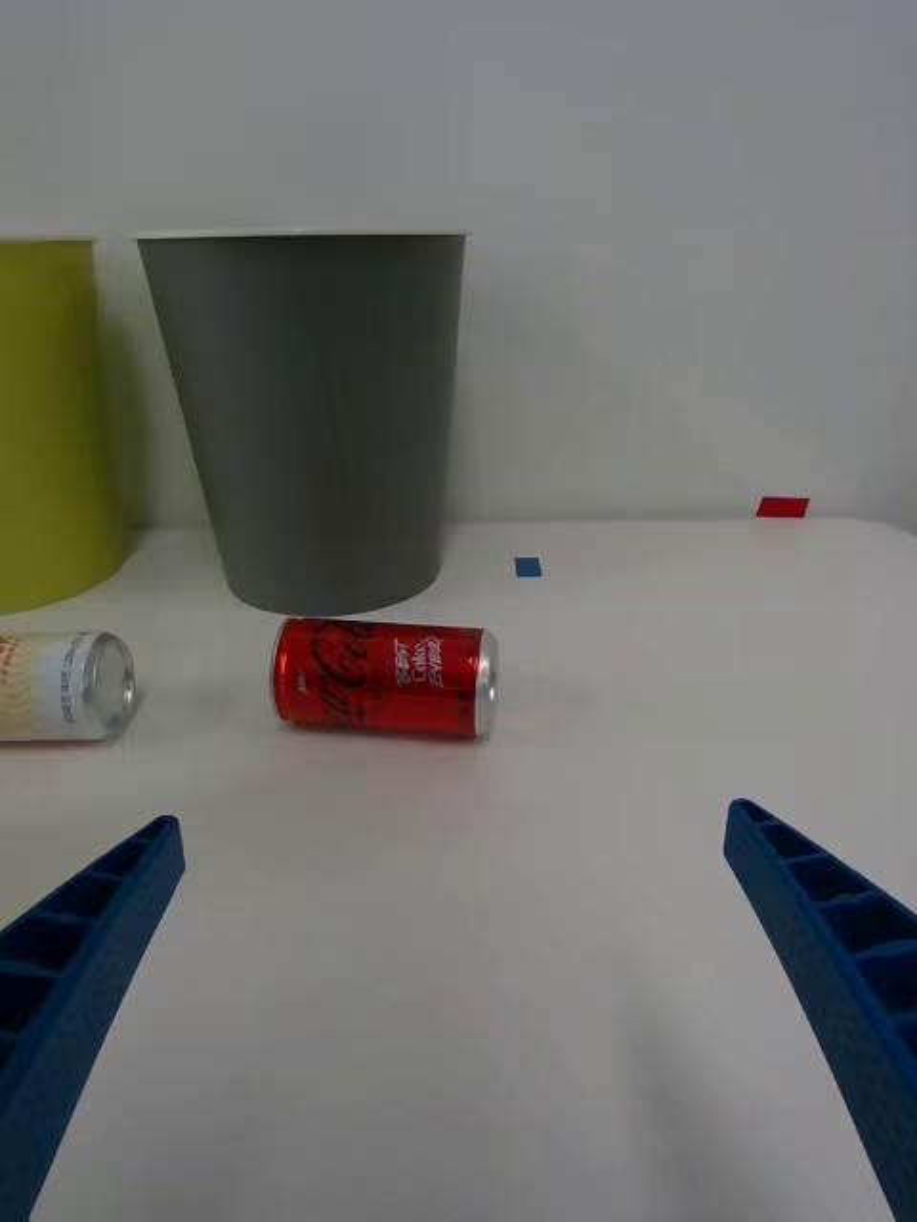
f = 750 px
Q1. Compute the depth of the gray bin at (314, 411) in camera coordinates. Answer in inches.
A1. 17.0 in.

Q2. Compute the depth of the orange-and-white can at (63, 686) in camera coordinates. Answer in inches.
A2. 13.6 in.

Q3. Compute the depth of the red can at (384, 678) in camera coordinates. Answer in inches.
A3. 13.8 in.

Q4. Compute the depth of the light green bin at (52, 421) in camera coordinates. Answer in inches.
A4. 18.8 in.

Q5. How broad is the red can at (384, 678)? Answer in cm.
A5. 5.4 cm.

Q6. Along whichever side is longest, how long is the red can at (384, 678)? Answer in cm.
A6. 10.5 cm.

